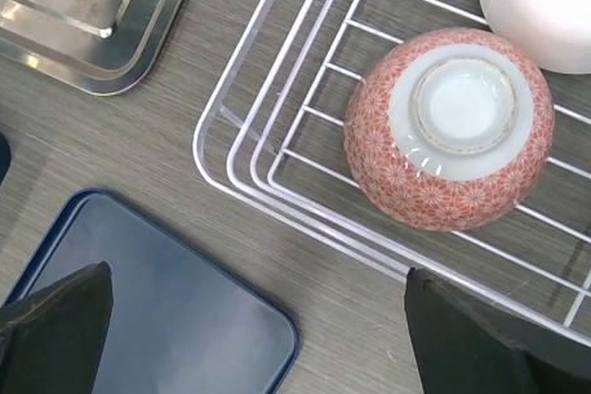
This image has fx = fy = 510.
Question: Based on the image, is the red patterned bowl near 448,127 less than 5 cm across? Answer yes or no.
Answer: no

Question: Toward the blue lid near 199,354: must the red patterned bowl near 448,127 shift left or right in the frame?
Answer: left

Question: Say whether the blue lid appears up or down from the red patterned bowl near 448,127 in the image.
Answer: down

